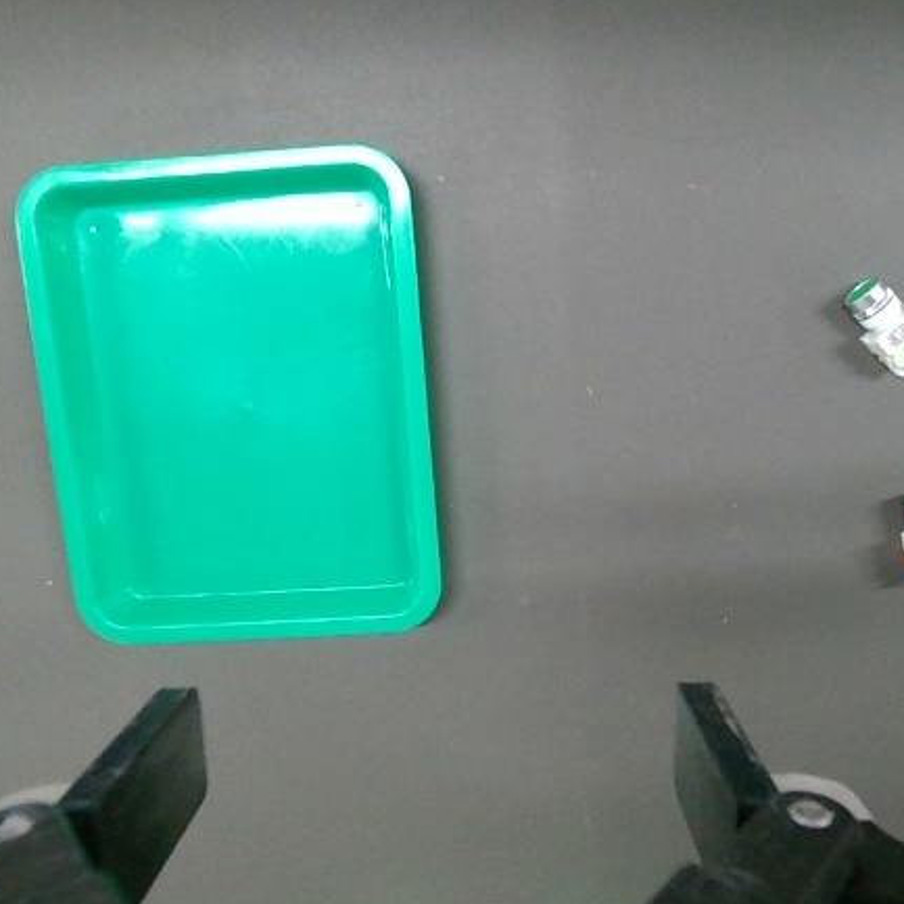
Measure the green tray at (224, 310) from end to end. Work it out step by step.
True size: about 32.9 cm
Edges: (209, 157), (247, 638)
Size in pixels = sqrt((247 - 209)^2 + (638 - 157)^2) = 482 px
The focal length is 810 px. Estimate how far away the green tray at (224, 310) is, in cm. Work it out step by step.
Depth = focal length * true size / size in pixels = 810 * 32.9 / 482 = 55.3 cm
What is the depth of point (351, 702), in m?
0.613
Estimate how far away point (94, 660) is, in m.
0.614
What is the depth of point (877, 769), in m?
0.608
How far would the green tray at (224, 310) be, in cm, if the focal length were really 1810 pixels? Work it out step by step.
Depth = focal length * true size / size in pixels = 1810 * 32.9 / 482 = 123.5 cm
